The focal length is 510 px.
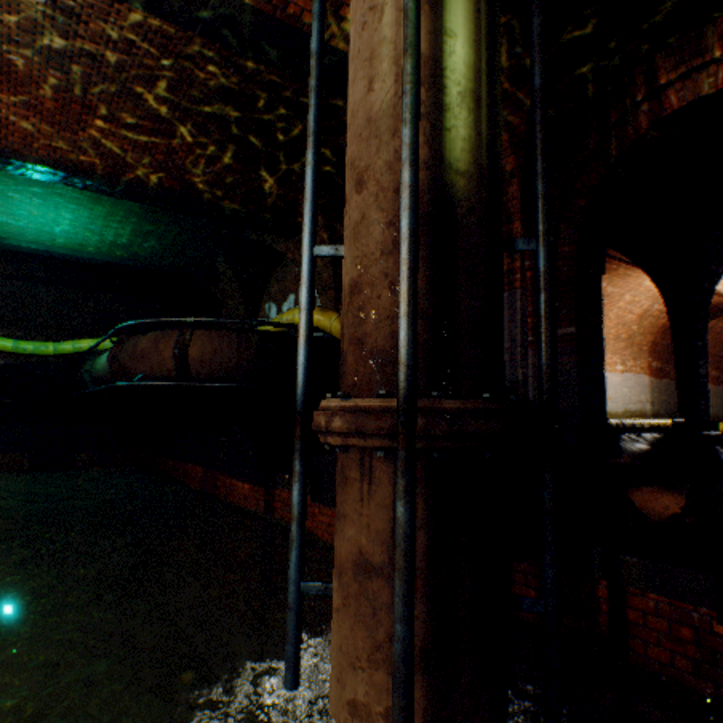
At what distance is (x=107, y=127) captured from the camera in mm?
7764

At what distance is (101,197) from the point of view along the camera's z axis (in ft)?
34.1

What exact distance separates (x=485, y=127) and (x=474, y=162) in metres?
0.28

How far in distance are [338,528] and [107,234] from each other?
11899 mm

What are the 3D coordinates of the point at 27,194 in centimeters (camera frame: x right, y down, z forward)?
(-675, -341, 1055)

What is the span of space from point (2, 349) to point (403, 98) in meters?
14.3

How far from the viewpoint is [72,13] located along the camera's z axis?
5475 mm

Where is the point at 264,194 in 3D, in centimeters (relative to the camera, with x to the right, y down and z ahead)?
(-182, -319, 970)

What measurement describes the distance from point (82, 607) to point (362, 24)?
52.0 ft

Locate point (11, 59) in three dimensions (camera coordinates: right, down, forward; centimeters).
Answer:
(-436, -378, 645)

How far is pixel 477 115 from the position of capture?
2.94 metres

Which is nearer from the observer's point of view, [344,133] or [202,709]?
[344,133]

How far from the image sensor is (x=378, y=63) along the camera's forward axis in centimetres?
302

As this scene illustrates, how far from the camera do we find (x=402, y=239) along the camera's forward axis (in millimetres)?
2516

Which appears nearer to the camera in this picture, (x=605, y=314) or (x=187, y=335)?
(x=187, y=335)

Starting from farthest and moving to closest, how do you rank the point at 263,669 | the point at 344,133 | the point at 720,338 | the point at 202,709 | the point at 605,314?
the point at 720,338 > the point at 605,314 > the point at 202,709 > the point at 263,669 > the point at 344,133

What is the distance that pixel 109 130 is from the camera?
25.7ft

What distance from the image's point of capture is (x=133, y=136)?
26.2 ft

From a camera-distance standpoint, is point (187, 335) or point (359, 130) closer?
point (359, 130)

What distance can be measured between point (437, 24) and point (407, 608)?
10.3 ft

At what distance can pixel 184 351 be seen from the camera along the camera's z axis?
8.52 meters

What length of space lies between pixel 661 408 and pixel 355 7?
64.6 feet

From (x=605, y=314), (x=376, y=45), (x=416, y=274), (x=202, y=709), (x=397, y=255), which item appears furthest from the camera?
(x=605, y=314)
